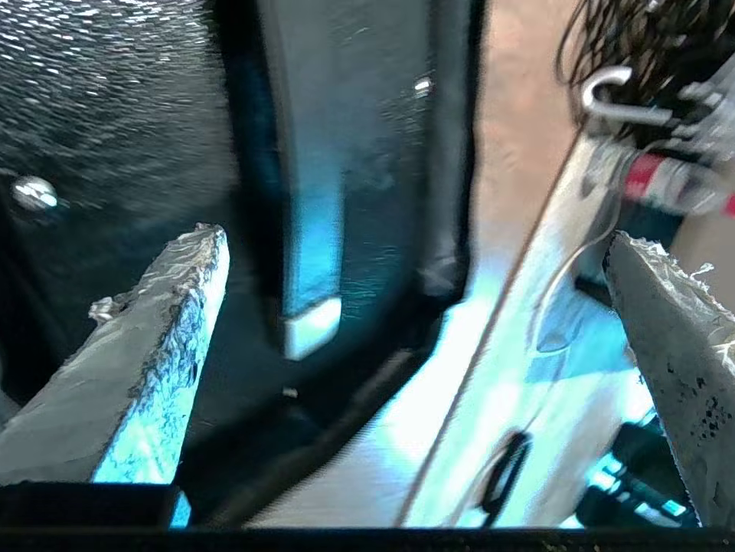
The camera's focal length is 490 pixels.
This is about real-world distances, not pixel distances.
the spot at pixel (x=683, y=174) → the spot at pixel (x=452, y=49) length: 17.9 inches
the spot at pixel (x=683, y=174) distance from viewpoint: 25.7 inches
3D distance between the spot at pixel (x=341, y=417) and the spot at pixel (x=271, y=448): 3.0 inches
the spot at pixel (x=276, y=405) distance from the spot at pixel (x=481, y=347): 14.2 inches
the spot at pixel (x=452, y=49) observed depth: 15.1 inches
estimated depth of the spot at pixel (x=279, y=313): 14.3 inches
larger camera distance the spot at pixel (x=271, y=448) or the spot at pixel (x=481, y=347): the spot at pixel (x=481, y=347)
the spot at pixel (x=341, y=417) distance from lens: 18.0 inches
